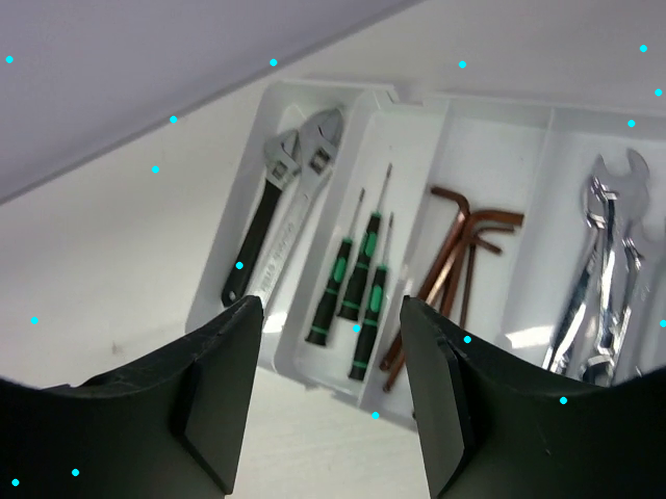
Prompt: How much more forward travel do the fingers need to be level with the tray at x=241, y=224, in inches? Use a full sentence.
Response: The forward distance from the fingertips along the gripper's axis to the tray at x=241, y=224 is 8.2 inches.

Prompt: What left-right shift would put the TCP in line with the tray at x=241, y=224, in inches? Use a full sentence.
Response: For the fingers to line up with the tray at x=241, y=224, the hand should shift 3.5 inches to the left.

